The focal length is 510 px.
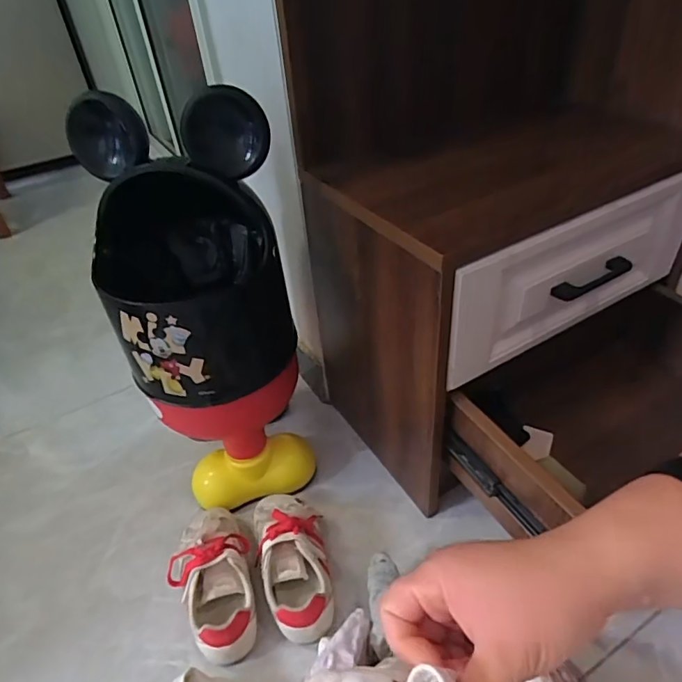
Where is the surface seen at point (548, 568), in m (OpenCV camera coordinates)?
(0.104, 0.114, 0.254)

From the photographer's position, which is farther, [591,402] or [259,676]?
[591,402]

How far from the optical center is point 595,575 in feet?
0.826

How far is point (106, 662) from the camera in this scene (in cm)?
63.3

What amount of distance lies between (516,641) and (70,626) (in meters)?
0.662

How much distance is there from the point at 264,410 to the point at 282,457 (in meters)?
0.120

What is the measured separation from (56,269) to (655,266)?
1.701 metres

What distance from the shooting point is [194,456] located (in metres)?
0.881

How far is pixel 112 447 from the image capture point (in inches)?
36.12

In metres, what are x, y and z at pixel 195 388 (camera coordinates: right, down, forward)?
(-0.183, 0.060, 0.638)

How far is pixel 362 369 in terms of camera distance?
78.3 cm

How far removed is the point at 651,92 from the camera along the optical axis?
0.738 meters

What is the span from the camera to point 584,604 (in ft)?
0.814

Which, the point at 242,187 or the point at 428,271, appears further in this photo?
the point at 242,187

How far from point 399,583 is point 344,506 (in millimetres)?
510

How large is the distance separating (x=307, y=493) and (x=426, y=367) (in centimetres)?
33.1

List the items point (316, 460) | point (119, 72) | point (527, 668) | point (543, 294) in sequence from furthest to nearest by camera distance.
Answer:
point (119, 72) → point (316, 460) → point (543, 294) → point (527, 668)

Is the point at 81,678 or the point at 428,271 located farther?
the point at 81,678

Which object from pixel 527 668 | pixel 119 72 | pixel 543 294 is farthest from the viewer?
pixel 119 72

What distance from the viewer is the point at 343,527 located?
29.54 inches

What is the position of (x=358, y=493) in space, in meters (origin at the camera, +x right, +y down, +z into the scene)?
(0.027, 0.239, 0.796)

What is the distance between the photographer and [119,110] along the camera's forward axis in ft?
1.894

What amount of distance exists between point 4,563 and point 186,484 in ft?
0.906
